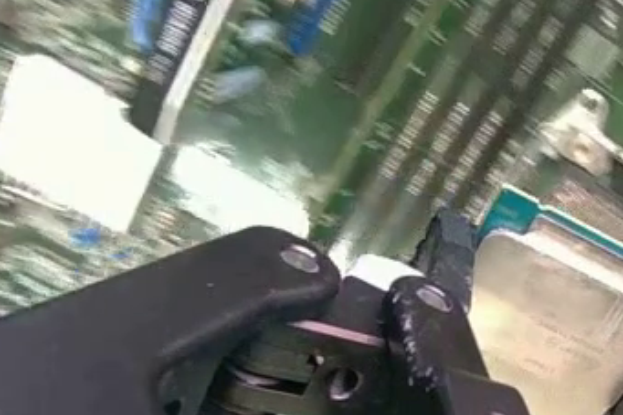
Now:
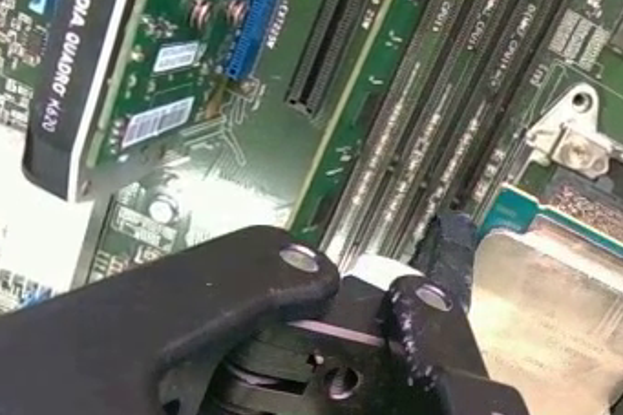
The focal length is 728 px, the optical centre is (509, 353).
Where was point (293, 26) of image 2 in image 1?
[350, 17]
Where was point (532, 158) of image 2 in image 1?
[543, 151]
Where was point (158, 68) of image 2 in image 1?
[250, 41]
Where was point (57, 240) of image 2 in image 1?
[119, 182]
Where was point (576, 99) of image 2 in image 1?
[586, 104]
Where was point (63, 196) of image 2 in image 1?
[155, 138]
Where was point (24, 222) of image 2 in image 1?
[92, 163]
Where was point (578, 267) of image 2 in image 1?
moved
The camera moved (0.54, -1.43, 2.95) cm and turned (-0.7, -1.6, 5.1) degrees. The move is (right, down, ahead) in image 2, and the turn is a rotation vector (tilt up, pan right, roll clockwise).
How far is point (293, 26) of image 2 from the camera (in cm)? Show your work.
In image 1: (350, 17)
Lens distortion: small
Corrected for the turn = (350, 17) rotated by (0.7, 1.6, -5.1) degrees = (341, 23)
Disparity in x = 341 - 293 = 48 px
Pixels from centre = 341 - 509 = -168 px
Depth = (focal length · move right - pixels from centre · move ahead) / disparity = (728 · 0.54 - (-168) · 2.95) / 48 = (393.12 - (-495.6)) / 48 = 888.72 / 48 = 18.5 cm
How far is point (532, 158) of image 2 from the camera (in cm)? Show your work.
In image 1: (543, 151)
Lens distortion: small
Corrected for the turn = (543, 151) rotated by (0.7, 1.6, -5.1) degrees = (545, 138)
Disparity in y = 138 - 158 = -20 px
Pixels from centre = 138 - 353 = -215 px
Depth = (focal length · move down - pixels from centre · move ahead) / disparity = (728 · (-1.43) - (-215) · 2.95) / (-20) = (-1041.04 - (-634.25)) / (-20) = -406.79 / (-20) = 20.3 cm
